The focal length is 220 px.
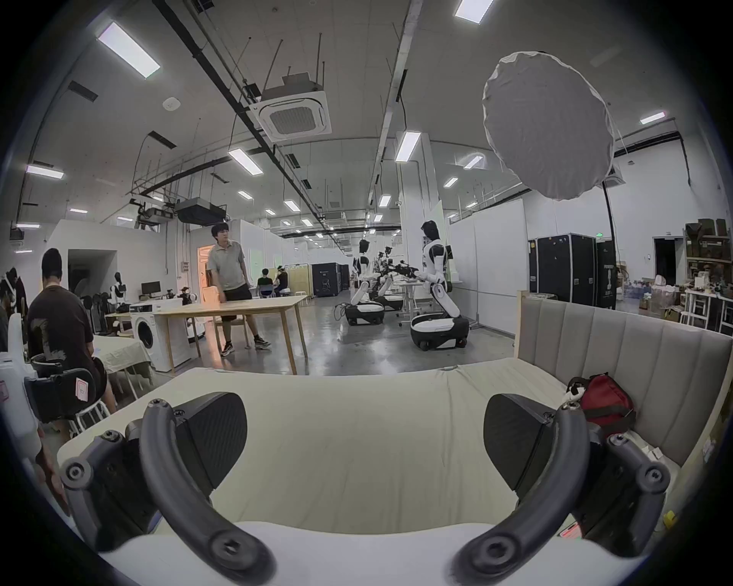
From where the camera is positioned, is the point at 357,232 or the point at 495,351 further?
the point at 357,232

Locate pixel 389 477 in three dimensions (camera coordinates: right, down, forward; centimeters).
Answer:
(5.7, 46.9, 41.8)

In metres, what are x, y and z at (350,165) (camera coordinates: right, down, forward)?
(-0.575, -4.575, 6.882)

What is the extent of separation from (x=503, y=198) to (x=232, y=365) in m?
10.45

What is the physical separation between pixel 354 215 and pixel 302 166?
3087 millimetres

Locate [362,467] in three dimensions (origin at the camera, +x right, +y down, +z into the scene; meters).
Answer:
(-0.010, 0.470, 0.461)

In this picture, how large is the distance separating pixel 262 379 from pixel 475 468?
40.82 inches

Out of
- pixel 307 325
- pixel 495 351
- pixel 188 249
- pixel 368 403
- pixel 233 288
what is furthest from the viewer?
pixel 188 249

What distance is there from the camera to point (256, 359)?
2.40 meters

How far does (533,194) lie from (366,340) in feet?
24.76

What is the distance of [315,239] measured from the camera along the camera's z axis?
834.0 centimetres

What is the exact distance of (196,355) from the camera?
241.1cm

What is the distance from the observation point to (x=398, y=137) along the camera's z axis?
5201mm

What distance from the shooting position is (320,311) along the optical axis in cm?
557.0

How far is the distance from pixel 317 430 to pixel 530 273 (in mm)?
4694

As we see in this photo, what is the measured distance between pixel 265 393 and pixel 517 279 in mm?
2799

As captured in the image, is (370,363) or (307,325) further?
(307,325)

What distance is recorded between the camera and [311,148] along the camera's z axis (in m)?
5.74

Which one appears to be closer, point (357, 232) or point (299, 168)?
point (299, 168)

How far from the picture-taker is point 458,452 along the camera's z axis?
47.0 cm

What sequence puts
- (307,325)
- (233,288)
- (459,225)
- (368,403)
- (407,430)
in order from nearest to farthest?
1. (407,430)
2. (368,403)
3. (233,288)
4. (459,225)
5. (307,325)

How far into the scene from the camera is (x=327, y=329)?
385.5cm

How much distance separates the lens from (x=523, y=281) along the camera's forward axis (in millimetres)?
2165
